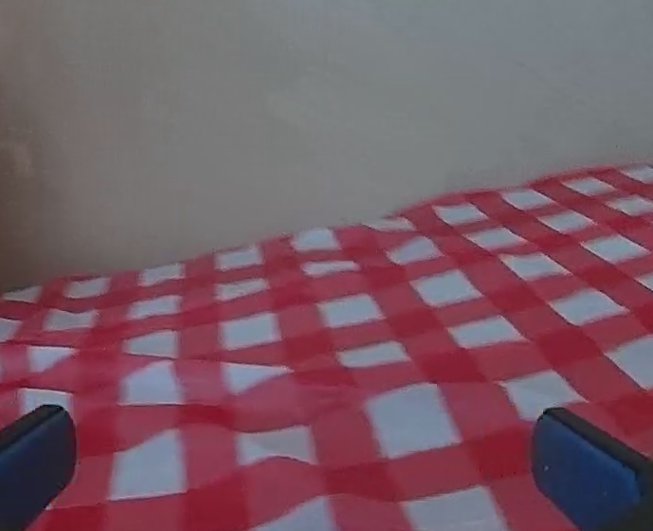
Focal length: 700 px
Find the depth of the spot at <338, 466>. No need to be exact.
25 centimeters
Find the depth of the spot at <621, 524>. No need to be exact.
7 centimeters
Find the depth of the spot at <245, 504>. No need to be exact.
24 centimeters
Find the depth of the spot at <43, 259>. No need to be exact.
52 centimeters
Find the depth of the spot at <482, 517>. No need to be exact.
22 centimeters
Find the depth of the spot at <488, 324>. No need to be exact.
34 centimeters
